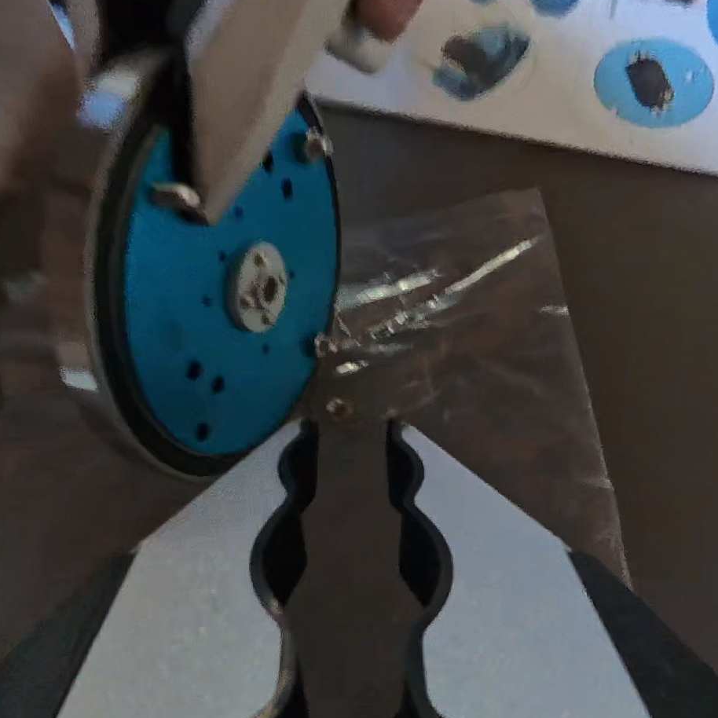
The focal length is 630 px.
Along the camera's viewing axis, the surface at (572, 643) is seven centimetres out.
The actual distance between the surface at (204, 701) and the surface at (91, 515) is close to thirteen centimetres.
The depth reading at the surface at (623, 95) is twenty-four centimetres.
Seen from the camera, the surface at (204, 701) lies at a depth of seven centimetres.
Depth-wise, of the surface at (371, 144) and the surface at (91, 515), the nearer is the surface at (91, 515).
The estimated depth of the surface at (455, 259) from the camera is twenty-one centimetres.
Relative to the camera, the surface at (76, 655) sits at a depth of seven centimetres.
